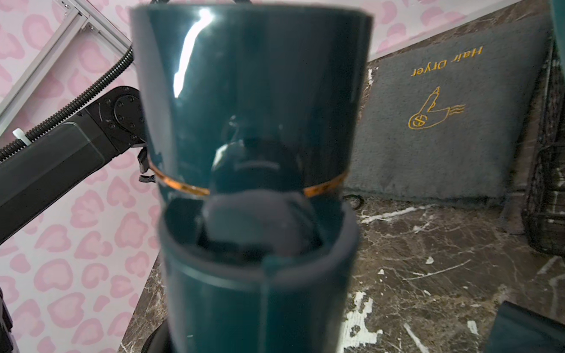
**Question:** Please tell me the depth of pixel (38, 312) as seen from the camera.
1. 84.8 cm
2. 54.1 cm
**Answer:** 2.

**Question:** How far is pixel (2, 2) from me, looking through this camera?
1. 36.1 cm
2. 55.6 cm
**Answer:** 2.

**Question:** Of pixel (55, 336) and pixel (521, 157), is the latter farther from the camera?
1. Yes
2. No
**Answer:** 2.

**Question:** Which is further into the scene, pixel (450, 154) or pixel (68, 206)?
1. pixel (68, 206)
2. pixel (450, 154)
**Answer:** 1.

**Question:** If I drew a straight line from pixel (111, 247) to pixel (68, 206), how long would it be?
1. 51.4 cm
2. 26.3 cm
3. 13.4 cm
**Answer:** 3.

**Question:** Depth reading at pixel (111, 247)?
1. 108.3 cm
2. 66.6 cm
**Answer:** 2.

